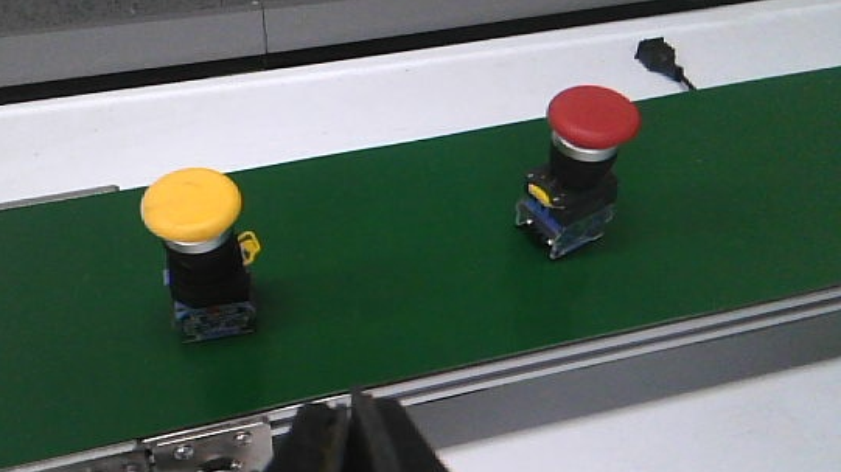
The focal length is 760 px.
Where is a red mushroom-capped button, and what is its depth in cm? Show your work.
Pixel: (594, 117)
Edge pixels: (547, 117), (639, 117)
Apparent span = 639 − 547 = 92 px
Real span ≈ 3.7 cm
Depth = focal length × real span ÷ apparent span = 760 × 3.7 ÷ 92 = 30.6 cm
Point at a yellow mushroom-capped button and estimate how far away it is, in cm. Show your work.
Pixel: (190, 205)
Edge pixels: (142, 204), (241, 204)
Apparent span = 241 − 142 = 99 px
Real span ≈ 3.7 cm
Depth = focal length × real span ÷ apparent span = 760 × 3.7 ÷ 99 = 28.4 cm
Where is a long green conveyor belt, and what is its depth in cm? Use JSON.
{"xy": [397, 272], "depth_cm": 37.0}
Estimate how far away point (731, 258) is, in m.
0.374
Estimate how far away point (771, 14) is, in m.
0.637
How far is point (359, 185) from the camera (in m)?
0.410
